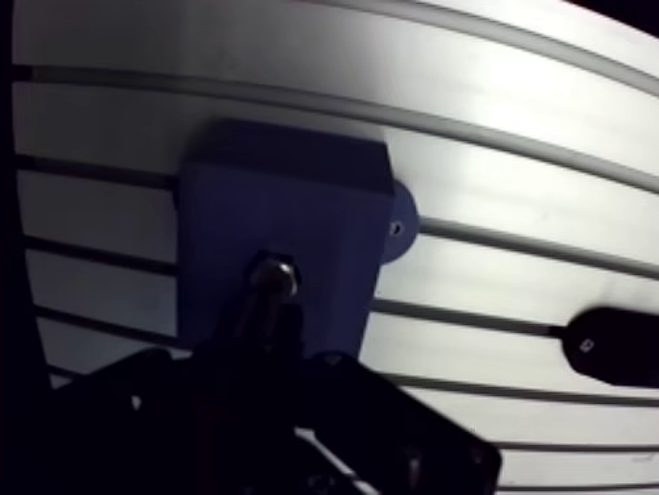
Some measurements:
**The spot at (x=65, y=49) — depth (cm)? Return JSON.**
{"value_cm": 21.3}

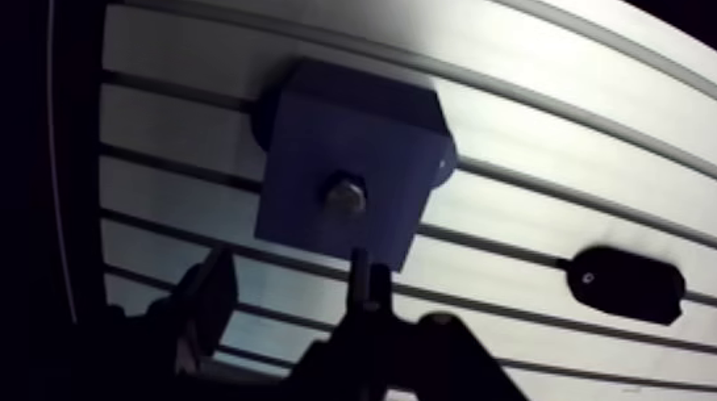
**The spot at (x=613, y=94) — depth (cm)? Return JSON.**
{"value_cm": 26.5}

